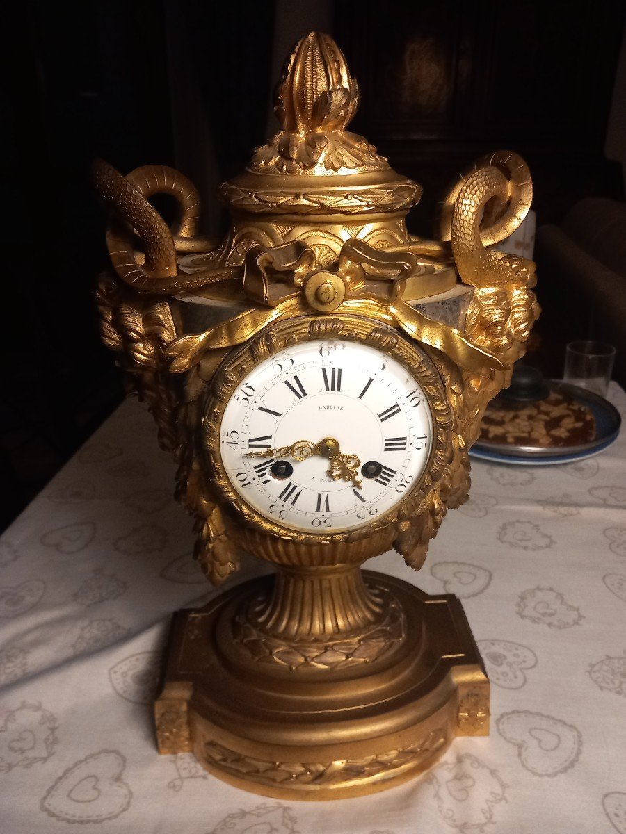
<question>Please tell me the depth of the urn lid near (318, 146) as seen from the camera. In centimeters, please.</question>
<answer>I'd say 72.3 cm.</answer>
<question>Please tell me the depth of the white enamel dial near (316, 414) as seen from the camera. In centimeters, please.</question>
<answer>I'd say 72.0 cm.</answer>
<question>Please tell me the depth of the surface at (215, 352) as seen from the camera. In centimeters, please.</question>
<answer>I'd say 71.7 cm.</answer>
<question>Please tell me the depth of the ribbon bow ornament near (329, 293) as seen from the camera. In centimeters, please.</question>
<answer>I'd say 69.7 cm.</answer>
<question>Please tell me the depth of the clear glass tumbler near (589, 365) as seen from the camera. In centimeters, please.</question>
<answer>I'd say 134.2 cm.</answer>
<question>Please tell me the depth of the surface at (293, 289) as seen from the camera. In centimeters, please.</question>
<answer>I'd say 70.5 cm.</answer>
